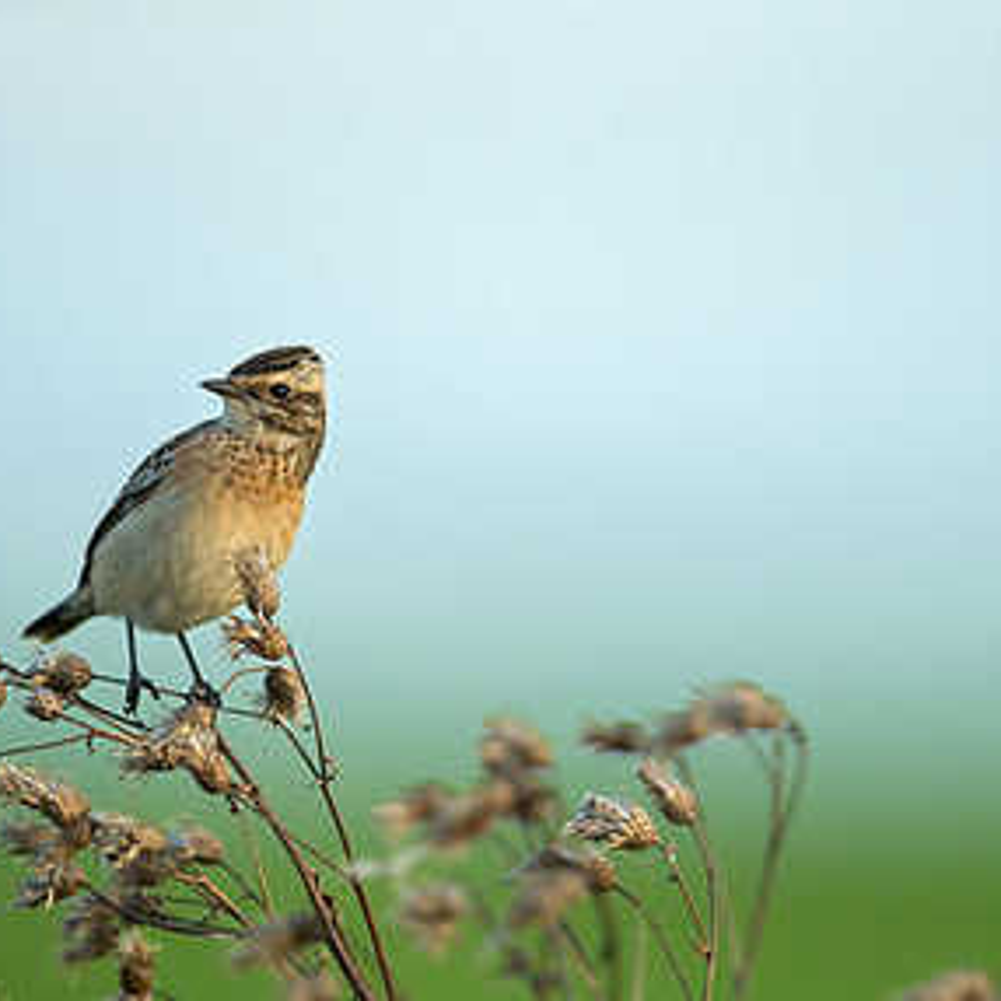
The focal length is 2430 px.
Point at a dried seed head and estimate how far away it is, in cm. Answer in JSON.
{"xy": [183, 750], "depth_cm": 61.2}
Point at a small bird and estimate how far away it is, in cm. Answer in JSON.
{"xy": [204, 512], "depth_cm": 76.4}
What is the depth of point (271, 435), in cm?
77.3
